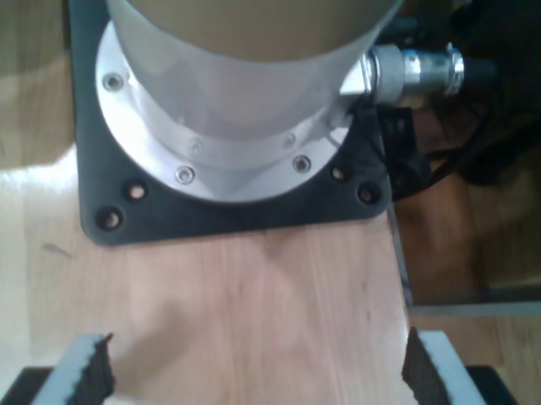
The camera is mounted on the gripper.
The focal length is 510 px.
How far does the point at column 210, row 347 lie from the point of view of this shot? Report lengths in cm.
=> 23.6 cm.
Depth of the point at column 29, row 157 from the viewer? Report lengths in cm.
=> 24.1 cm.
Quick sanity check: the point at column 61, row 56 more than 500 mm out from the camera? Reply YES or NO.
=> NO.
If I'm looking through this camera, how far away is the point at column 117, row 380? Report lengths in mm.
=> 227 mm.
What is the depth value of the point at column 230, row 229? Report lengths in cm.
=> 23.1 cm.
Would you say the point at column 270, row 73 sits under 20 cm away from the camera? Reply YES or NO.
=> YES.
